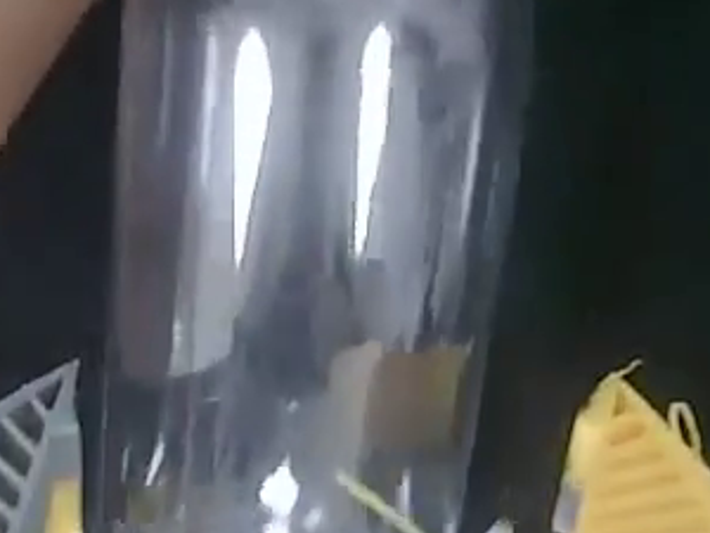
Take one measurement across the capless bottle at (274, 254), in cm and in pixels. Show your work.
True size ≈ 5.7 cm
Endpoints: (111, 243), (501, 270)
Apparent size = √((501 - 111)² + (270 - 243)²) = 391 px
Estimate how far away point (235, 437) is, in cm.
14.1
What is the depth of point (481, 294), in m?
0.154
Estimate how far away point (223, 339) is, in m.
0.140
